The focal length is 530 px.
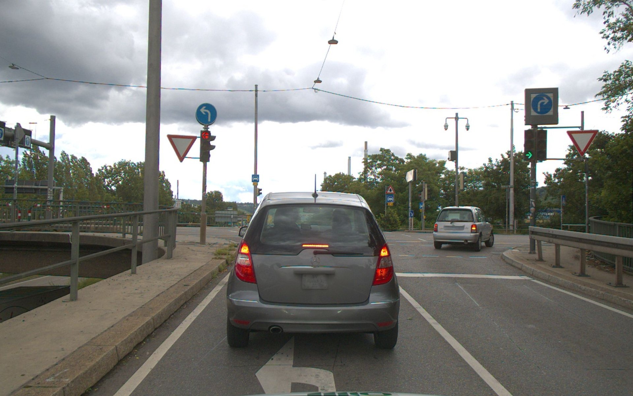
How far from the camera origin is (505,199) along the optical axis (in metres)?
48.6

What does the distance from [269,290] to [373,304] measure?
0.99 metres

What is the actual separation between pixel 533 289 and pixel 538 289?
8 cm

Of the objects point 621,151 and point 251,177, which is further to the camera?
point 251,177

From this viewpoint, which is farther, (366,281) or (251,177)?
(251,177)

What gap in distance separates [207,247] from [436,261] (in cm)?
616

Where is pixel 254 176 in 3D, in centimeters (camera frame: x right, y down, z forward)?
(-552, -140, 4338)

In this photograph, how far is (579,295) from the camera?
8.89 metres

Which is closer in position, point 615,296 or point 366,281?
point 366,281

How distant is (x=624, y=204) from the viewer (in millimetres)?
14902

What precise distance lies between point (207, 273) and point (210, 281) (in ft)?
0.52

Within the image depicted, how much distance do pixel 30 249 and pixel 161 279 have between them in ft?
37.3

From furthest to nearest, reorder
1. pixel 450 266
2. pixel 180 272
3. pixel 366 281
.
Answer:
pixel 450 266, pixel 180 272, pixel 366 281

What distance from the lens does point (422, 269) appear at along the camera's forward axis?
12069mm

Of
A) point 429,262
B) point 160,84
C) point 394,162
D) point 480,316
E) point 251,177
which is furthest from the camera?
point 394,162

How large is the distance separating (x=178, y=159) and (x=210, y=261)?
4.34 metres

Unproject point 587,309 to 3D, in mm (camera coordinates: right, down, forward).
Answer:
(3876, 1593, 7753)

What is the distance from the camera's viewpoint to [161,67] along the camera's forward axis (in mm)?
11643

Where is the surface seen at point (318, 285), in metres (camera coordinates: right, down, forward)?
(-0.03, 0.82, 5.03)

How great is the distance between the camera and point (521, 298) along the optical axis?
335 inches

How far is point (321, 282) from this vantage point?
5067 mm

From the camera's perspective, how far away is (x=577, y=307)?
796 centimetres

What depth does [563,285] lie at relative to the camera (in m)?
10.0
